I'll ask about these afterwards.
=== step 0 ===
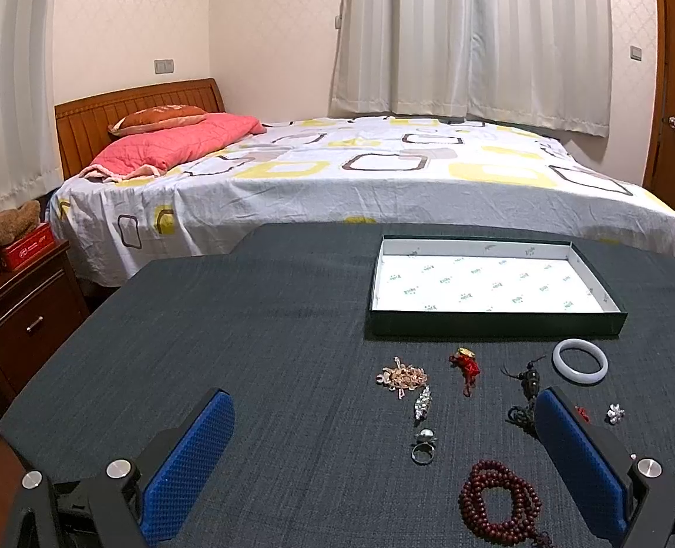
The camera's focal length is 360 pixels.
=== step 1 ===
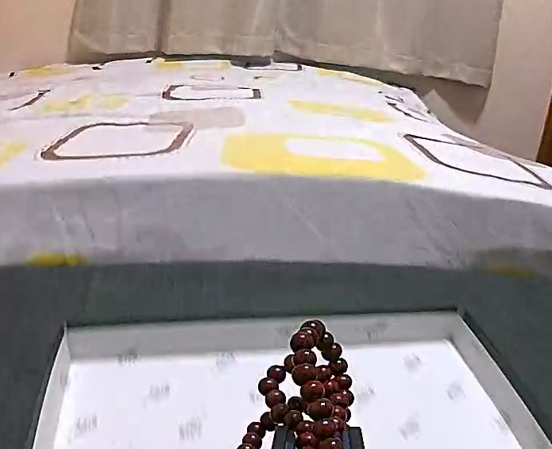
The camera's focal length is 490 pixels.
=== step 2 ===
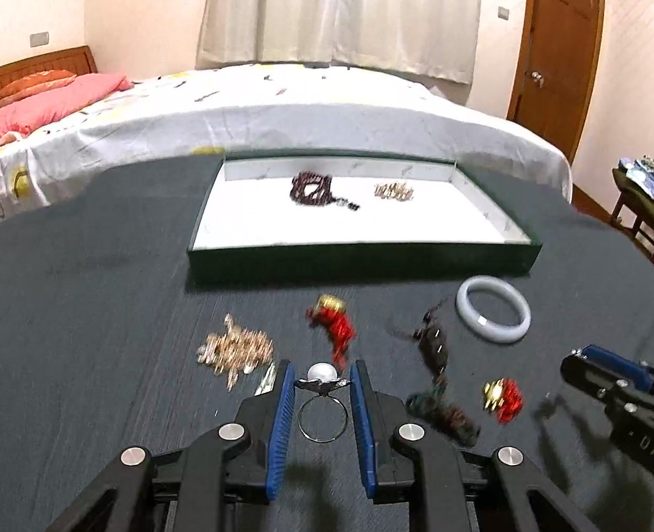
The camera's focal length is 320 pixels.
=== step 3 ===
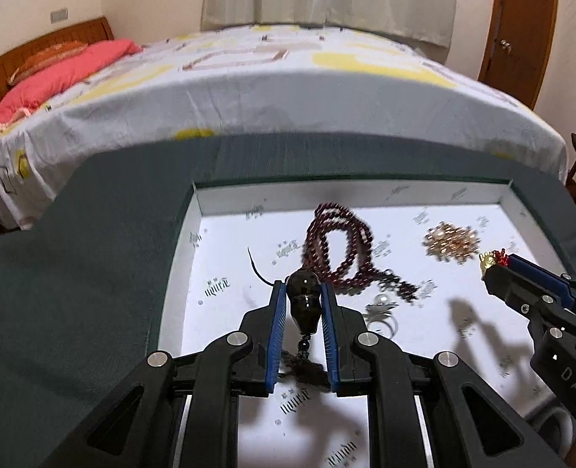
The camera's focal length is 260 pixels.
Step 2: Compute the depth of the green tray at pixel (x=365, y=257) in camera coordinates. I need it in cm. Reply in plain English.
I'd estimate 24.9 cm.
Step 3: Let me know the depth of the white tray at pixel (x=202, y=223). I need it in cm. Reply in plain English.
Around 20.9 cm.
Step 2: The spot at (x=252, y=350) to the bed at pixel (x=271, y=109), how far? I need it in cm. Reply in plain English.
The distance is about 49.9 cm.
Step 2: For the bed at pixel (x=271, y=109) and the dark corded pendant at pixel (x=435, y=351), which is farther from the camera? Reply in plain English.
The bed is more distant.
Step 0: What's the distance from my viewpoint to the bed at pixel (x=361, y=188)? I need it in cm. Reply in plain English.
Its depth is about 77.2 cm.
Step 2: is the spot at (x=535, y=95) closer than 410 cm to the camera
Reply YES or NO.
YES
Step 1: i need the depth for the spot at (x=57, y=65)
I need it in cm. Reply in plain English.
The depth is 176.6 cm.
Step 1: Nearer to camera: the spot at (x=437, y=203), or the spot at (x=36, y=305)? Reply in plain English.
The spot at (x=36, y=305), it seems.
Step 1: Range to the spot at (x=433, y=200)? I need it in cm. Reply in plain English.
Depth: 55.9 cm.
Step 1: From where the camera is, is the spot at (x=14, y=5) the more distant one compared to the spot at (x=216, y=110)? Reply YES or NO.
YES
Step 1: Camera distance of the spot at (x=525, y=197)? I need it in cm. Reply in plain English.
58.4 cm, roughly.
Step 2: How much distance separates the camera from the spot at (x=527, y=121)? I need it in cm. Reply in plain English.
It's 184.6 cm away.
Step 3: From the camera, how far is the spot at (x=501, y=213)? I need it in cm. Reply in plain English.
21.4 cm from the camera.
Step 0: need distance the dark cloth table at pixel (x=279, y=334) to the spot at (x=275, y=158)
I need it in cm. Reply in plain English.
I get 79.5 cm.
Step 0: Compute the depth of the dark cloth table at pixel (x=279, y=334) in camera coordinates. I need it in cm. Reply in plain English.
About 42.4 cm from the camera.
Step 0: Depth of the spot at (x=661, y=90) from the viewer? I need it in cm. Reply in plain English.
Close to 131.8 cm.
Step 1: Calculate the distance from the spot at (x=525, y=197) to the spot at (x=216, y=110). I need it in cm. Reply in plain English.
~57.2 cm
